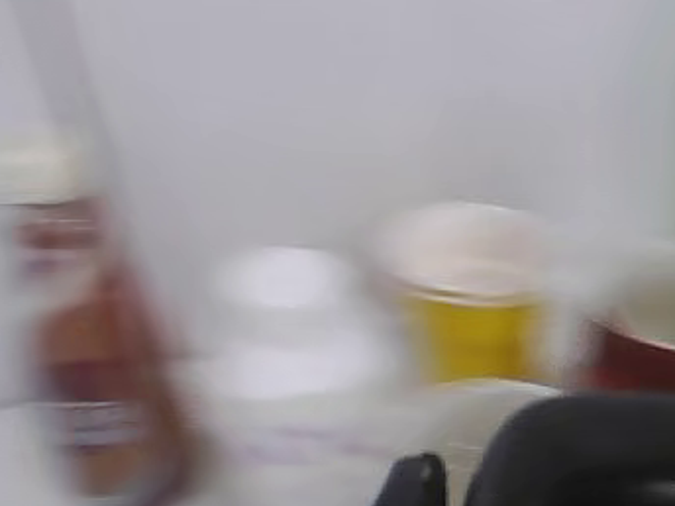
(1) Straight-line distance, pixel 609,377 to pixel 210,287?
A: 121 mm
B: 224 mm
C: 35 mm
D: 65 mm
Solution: B
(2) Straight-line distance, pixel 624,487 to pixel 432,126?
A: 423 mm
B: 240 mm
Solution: A
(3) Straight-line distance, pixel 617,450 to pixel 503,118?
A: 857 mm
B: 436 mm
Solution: B
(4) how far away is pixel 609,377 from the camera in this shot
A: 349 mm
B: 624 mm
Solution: A
